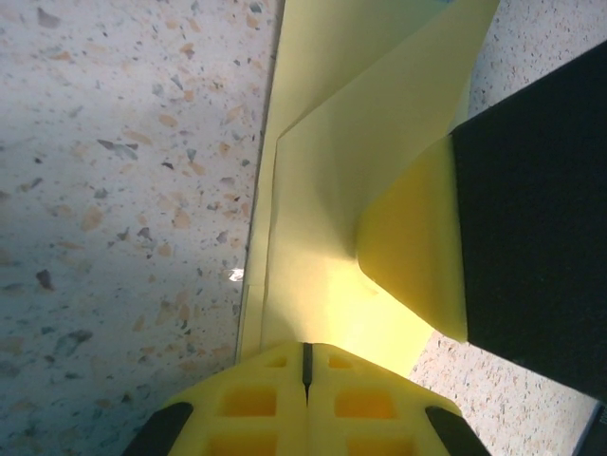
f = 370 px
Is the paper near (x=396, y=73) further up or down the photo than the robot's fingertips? The paper near (x=396, y=73) is further up in the photo.
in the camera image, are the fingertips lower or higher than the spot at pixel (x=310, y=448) The fingertips are higher in the camera image.
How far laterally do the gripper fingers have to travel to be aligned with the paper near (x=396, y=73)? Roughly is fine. Measured sideways from the fingers, the position of the paper near (x=396, y=73) is 0.03 meters to the right.
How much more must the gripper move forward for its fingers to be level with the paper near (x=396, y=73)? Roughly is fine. Along the tool axis, the paper near (x=396, y=73) sits beyond the tool tip by 0.06 meters.
